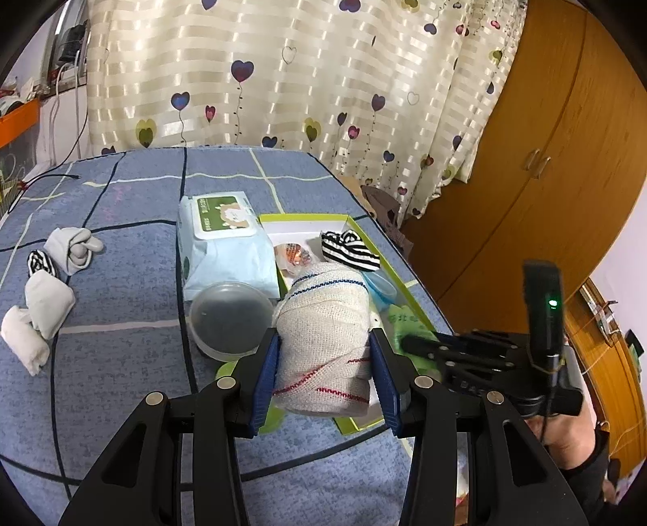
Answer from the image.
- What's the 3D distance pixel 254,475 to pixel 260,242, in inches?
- 8.5 inches
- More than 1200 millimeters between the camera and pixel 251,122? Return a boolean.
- False
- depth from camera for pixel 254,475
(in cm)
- 14.5 centimeters
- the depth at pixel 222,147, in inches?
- 20.4 inches
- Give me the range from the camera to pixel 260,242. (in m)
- 0.240 meters
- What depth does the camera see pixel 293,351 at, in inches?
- 4.1 inches
